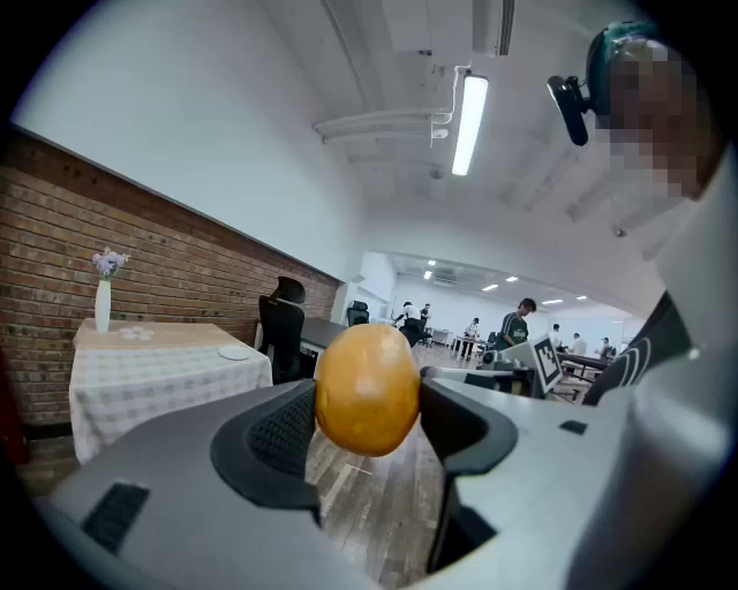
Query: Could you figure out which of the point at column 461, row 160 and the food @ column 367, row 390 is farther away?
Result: the point at column 461, row 160
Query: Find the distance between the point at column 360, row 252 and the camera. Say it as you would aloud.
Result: three hundred eleven centimetres
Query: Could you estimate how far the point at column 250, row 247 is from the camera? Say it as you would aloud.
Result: one hundred thirty-two centimetres
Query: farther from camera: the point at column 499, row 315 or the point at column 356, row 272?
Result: the point at column 499, row 315
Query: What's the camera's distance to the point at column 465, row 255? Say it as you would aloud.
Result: two hundred seventy-one centimetres
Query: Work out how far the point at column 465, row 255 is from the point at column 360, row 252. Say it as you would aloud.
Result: one hundred eighty-four centimetres
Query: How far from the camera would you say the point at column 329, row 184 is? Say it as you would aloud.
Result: one hundred ninety-seven centimetres
